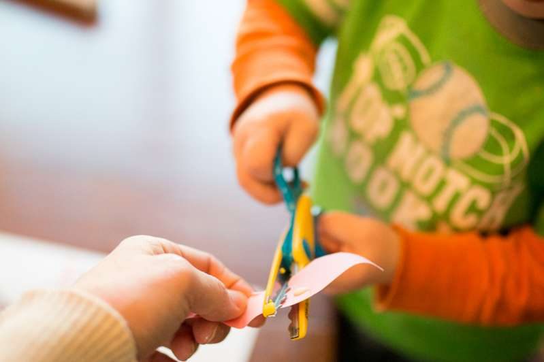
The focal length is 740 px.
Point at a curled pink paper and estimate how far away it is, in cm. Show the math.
Pixel: (304, 281)
Endpoints: (225, 323), (359, 255)
Size in pixels = √((359 - 225)² + (323 - 255)²) = 150 px
Real size ≈ 8.6 cm
Depth = focal length × real size / size in pixels = 740 × 8.6 / 150 = 42.4 cm
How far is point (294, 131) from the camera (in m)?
0.572
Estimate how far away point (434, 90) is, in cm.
58.1
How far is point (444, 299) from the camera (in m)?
0.602
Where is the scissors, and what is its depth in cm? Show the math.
Pixel: (293, 248)
Endpoints: (290, 337), (295, 168)
Size in pixels = √((295 - 290)² + (337 - 168)²) = 169 px
Real size ≈ 11.4 cm
Depth = focal length × real size / size in pixels = 740 × 11.4 / 169 = 49.9 cm
